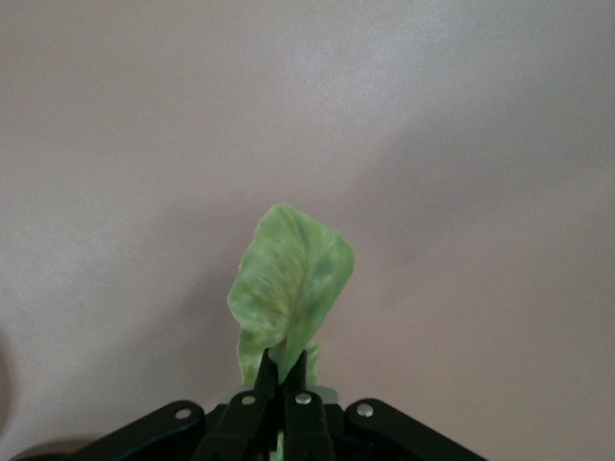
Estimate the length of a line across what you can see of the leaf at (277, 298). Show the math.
Actual size ≈ 4.1 cm
Opposite edges: (233, 284), (326, 315)
Size in the image = √((326 - 233)² + (315 - 284)²) = 98 px
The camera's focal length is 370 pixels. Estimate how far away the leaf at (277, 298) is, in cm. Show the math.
Distance = focal length × actual size / size in the image = 370 × 4.1 / 98 = 15.5 cm
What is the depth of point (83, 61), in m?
0.262
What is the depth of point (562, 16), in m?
0.278
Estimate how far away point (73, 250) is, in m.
0.286
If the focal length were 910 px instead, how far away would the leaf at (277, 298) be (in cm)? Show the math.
Distance = focal length × actual size / size in the image = 910 × 4.1 / 98 = 38.1 cm
